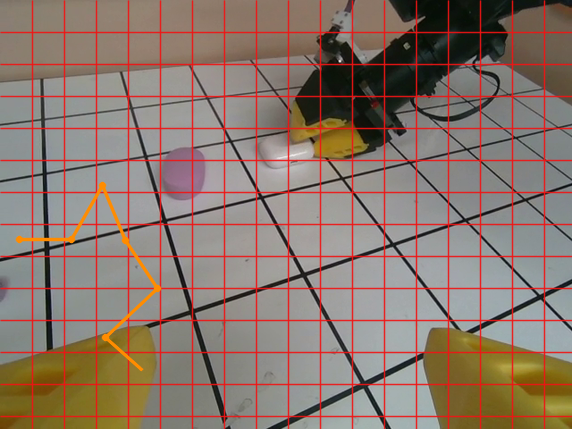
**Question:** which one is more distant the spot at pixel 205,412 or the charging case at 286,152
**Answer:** the charging case at 286,152

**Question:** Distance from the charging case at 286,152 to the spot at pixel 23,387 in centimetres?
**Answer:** 34.9 centimeters

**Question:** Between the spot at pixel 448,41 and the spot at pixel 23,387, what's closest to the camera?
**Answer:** the spot at pixel 23,387

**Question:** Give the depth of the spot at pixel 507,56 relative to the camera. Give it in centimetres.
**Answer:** 73.6 centimeters

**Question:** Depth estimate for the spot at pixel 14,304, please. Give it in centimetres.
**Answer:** 26.6 centimeters

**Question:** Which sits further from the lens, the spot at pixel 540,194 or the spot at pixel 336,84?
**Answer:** the spot at pixel 540,194

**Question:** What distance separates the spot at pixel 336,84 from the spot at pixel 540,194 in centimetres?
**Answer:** 29.5 centimeters

